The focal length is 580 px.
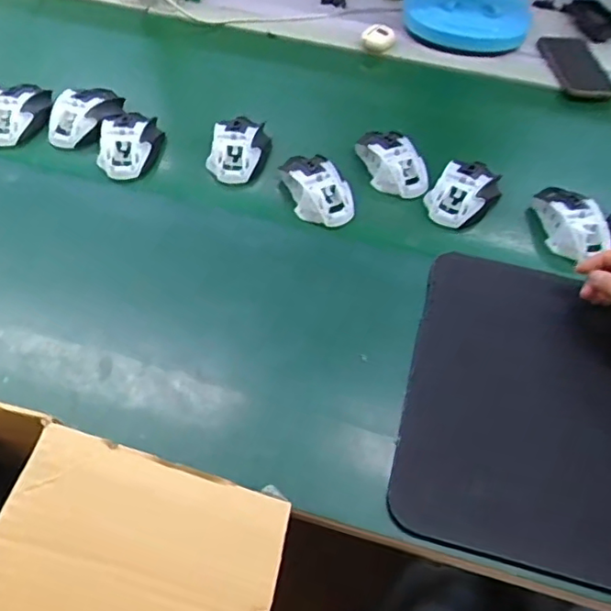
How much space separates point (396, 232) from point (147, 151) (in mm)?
314

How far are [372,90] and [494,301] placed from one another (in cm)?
46.2

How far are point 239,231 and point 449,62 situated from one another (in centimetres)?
48.7

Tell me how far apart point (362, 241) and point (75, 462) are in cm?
38.3

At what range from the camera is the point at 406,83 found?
891 millimetres

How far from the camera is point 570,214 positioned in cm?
64.5

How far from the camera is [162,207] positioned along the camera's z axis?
0.646m

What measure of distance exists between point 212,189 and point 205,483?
391mm

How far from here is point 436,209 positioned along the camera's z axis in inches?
26.45

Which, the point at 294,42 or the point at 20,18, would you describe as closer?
the point at 294,42

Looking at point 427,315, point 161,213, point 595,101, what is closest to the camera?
point 427,315

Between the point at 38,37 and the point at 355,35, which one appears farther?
the point at 38,37

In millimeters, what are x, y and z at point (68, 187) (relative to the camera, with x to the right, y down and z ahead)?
(-276, -137, 670)

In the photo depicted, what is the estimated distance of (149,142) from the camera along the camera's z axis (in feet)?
2.288

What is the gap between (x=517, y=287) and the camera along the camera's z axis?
0.596m

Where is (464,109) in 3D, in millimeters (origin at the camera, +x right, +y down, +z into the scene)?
(244, -301, 885)

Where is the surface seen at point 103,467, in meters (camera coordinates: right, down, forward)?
(-0.133, 0.106, 0.378)

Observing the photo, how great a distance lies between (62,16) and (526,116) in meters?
0.781

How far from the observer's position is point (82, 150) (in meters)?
0.706

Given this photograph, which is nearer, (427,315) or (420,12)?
(427,315)

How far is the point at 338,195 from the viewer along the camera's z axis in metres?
0.658

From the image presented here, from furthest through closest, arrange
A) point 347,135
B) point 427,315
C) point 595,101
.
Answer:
point 347,135 > point 595,101 > point 427,315

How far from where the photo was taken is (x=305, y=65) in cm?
89.4
